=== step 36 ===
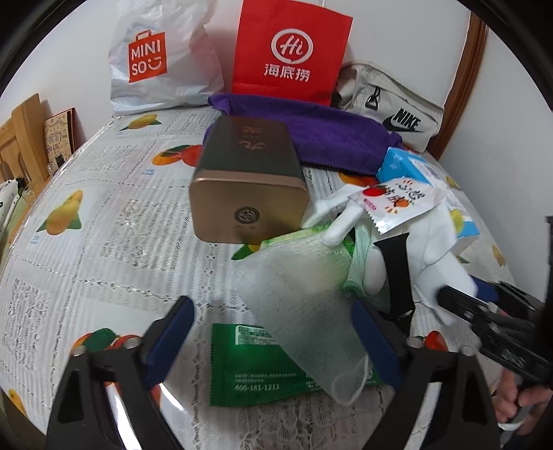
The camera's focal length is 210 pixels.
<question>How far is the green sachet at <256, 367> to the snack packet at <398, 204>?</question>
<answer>13.9 centimetres.</answer>
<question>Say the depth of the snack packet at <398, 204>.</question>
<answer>12.6 centimetres.</answer>
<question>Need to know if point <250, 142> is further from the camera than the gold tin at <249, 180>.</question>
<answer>Yes.</answer>
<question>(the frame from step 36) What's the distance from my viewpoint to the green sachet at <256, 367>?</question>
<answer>11.0 centimetres.</answer>
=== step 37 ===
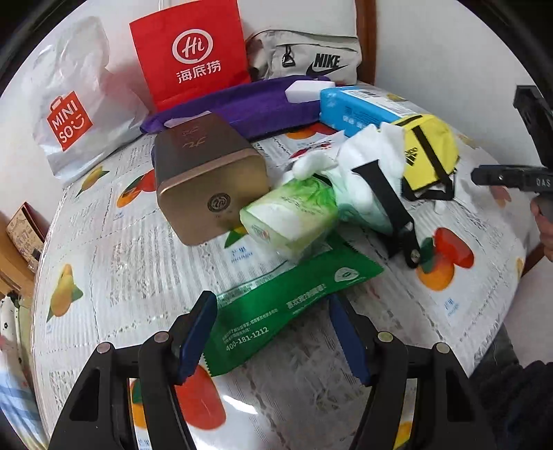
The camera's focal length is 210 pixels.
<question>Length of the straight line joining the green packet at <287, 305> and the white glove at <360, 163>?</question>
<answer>12.6 centimetres.</answer>
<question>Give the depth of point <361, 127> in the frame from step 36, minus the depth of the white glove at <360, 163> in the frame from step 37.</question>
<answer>24.1 centimetres.</answer>
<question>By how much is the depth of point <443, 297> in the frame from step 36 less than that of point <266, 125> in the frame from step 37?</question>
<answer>11.4 centimetres.</answer>
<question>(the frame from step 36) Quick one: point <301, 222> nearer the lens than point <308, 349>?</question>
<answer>No.</answer>
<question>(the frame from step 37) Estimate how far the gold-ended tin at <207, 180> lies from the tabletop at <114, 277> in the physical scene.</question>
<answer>12.7 centimetres.</answer>
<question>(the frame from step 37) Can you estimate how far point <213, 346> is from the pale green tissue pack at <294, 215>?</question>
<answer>9.8 centimetres.</answer>
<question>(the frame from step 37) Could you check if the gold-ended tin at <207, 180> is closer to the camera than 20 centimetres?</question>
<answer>Yes.</answer>
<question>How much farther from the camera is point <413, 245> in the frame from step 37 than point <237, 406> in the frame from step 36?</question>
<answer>4.7 centimetres.</answer>
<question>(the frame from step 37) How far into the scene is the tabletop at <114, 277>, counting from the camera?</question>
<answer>15.3 centimetres.</answer>
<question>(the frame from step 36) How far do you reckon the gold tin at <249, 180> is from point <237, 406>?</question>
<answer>13.8 centimetres.</answer>
